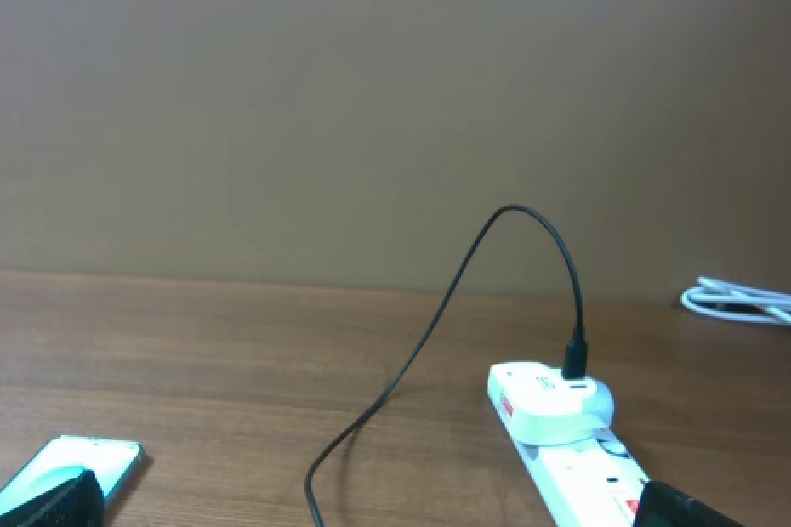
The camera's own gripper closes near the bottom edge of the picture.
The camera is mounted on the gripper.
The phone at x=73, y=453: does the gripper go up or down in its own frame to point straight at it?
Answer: It's down.
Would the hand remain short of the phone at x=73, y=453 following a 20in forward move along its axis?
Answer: no
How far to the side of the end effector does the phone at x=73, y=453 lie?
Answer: Looks like 20cm left.
